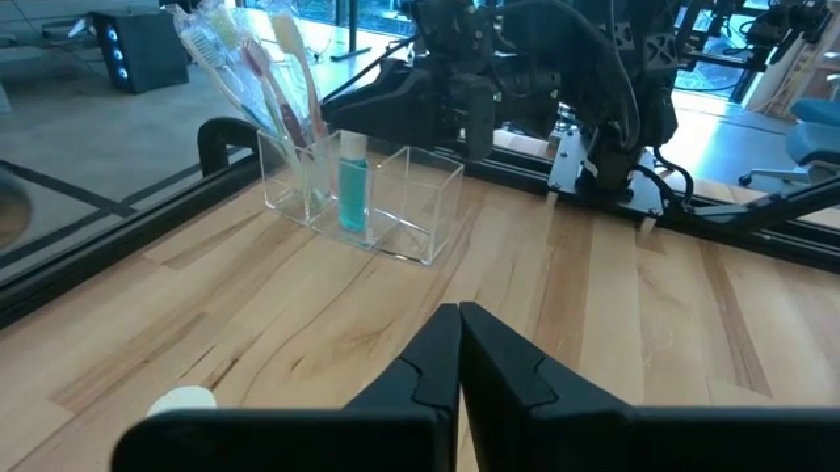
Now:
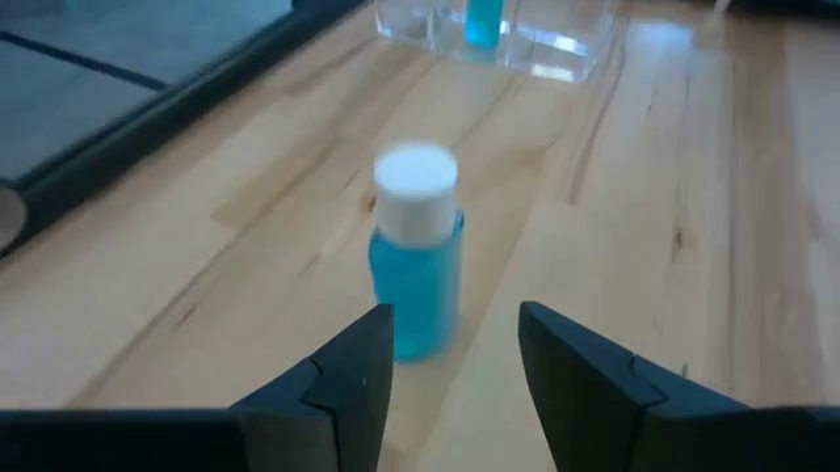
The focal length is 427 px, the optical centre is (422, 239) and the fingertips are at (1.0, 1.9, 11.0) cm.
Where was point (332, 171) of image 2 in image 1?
[189, 346]
